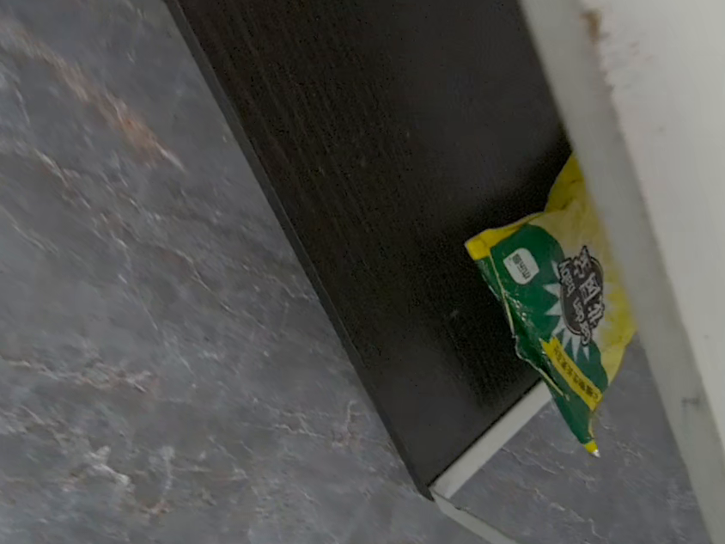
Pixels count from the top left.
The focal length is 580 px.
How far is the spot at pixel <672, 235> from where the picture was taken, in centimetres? 11.2 centimetres.
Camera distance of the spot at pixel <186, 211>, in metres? 0.239 metres.
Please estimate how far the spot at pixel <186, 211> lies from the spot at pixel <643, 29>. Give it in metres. 0.181 metres.
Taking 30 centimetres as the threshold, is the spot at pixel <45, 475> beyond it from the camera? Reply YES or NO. NO.
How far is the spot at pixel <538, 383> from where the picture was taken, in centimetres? 32.2 centimetres.
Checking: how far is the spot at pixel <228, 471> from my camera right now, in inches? 9.7 inches.
